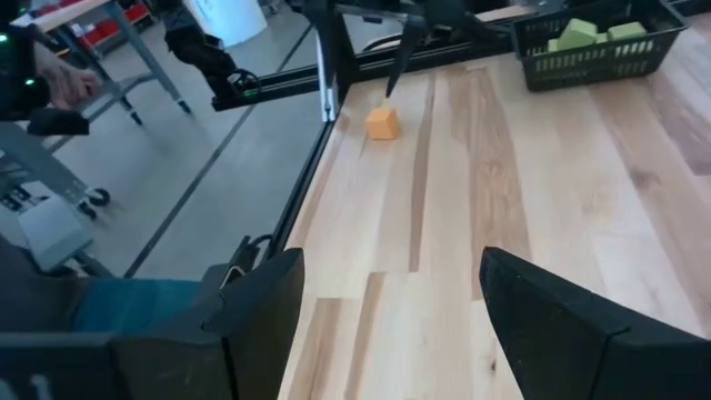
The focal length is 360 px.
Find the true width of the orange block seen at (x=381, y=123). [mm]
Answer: It measures about 39 millimetres.
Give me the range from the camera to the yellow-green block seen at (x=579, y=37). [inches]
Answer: The camera is 16.3 inches from the yellow-green block seen at (x=579, y=37).
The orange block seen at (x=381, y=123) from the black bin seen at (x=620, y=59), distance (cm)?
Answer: It's about 26.6 centimetres.
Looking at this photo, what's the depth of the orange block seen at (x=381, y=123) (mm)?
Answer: It's 439 millimetres away.
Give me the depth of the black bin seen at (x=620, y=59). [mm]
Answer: Looks like 381 millimetres.
